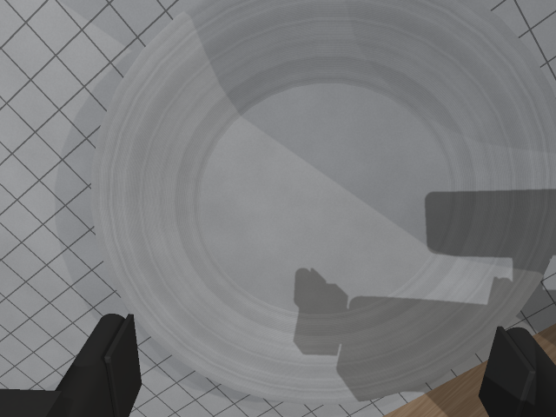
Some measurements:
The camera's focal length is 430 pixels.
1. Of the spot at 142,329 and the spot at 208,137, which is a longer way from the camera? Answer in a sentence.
Between the spot at 142,329 and the spot at 208,137, the object deeper in the scene is the spot at 142,329.
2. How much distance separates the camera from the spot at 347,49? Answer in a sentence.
Measured from the camera, the spot at 347,49 is 19.8 centimetres away.
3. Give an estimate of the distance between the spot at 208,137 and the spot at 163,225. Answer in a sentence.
The spot at 208,137 and the spot at 163,225 are 5.3 centimetres apart.
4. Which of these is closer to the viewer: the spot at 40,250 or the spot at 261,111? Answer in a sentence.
Comparing the spot at 40,250 with the spot at 261,111, the nearer to the camera is the spot at 261,111.
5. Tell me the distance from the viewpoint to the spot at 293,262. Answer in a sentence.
The spot at 293,262 has a depth from the camera of 24.5 centimetres.
